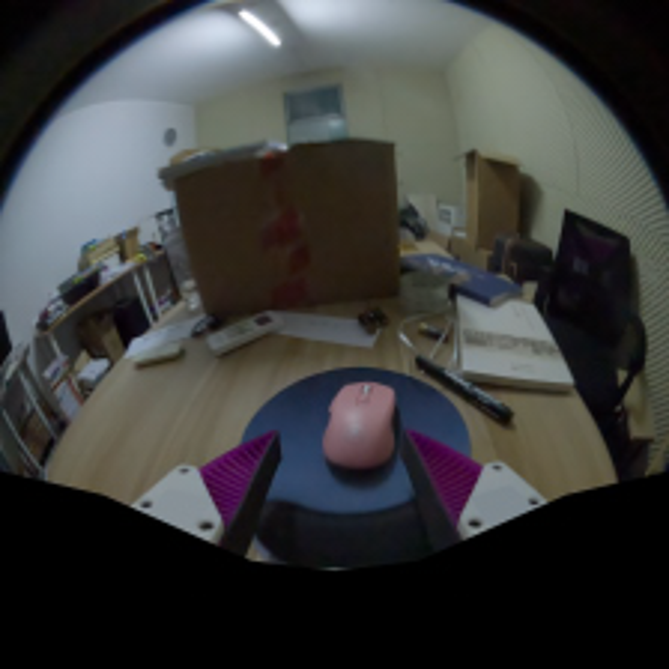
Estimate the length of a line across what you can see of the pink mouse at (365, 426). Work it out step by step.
Physical size ≈ 5.7 cm
Endpoints: (327, 424), (393, 428)
Apparent size = √((393 - 327)² + (428 - 424)²) = 66 px
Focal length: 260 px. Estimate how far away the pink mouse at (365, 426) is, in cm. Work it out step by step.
Depth = focal length × physical size / apparent size = 260 × 5.7 / 66 = 22.5 cm
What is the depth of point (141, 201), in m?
2.15
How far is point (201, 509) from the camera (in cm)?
6.7
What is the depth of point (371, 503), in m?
0.18
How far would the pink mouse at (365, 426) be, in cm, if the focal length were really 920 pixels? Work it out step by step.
Depth = focal length × physical size / apparent size = 920 × 5.7 / 66 = 79.5 cm
